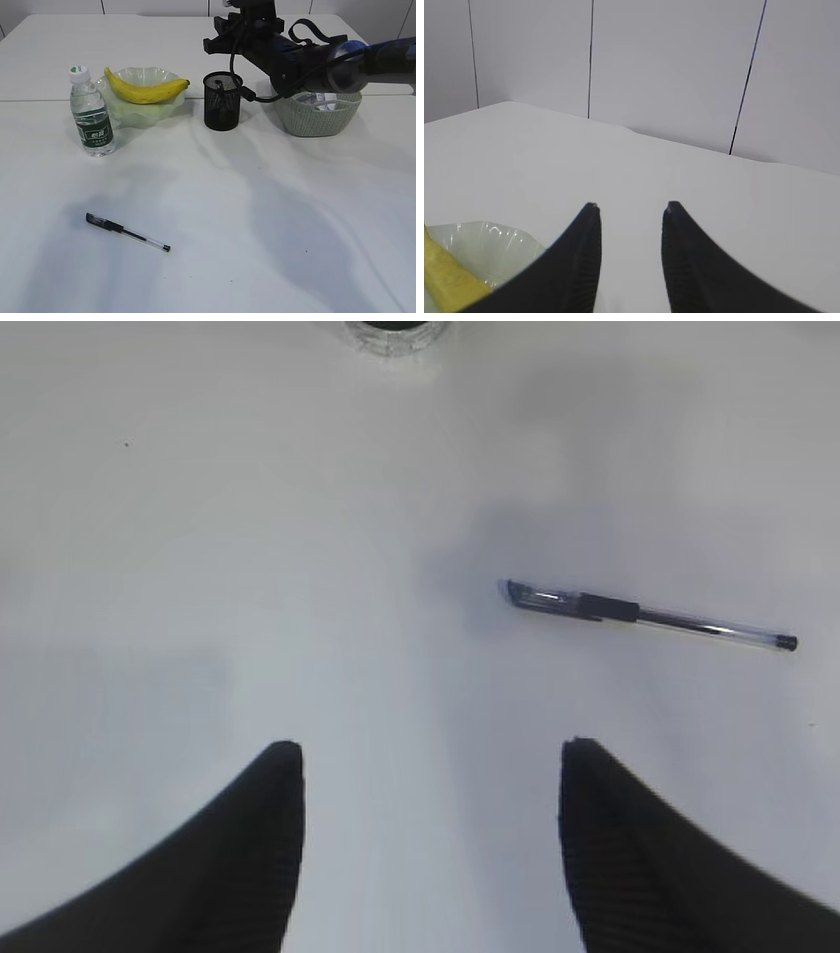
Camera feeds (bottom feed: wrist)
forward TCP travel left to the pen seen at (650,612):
21.2 centimetres
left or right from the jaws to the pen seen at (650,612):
right
